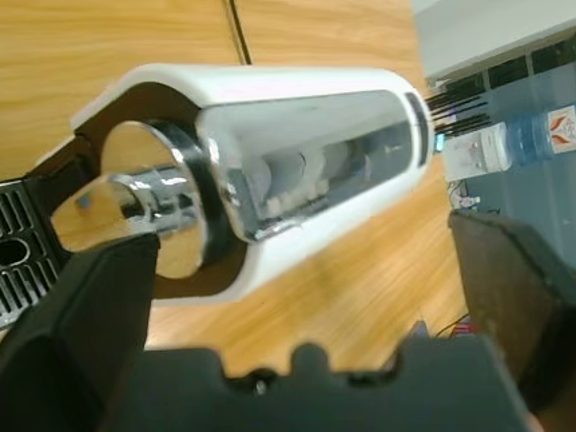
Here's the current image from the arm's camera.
Less than 360 cm from the camera: is that where pixel 461,62 is? Yep.
Can you estimate how far pixel 266,237 is from pixel 472,30? In centimeters, please. 232.0
Of pixel 556,294 and pixel 326,133, which lies nearer to the camera? pixel 556,294
What's the distance from my viewpoint to pixel 266,237? In centimeters, please. 15.1
Give me the range from the camera to pixel 257,59. In centimeters, please. 49.7
